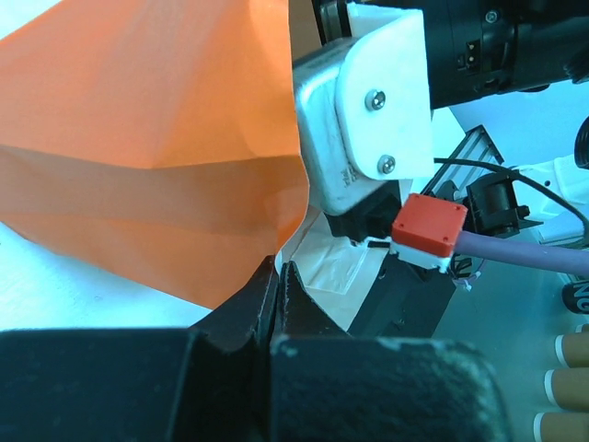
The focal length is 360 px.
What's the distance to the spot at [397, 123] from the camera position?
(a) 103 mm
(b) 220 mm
a
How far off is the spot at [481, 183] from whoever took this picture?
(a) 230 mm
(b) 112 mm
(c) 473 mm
c
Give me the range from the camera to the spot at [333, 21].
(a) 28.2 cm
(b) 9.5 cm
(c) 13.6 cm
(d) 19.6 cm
c
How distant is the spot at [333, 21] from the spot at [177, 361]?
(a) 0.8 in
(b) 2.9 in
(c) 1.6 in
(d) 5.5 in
d
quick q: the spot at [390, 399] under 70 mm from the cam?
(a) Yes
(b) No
a
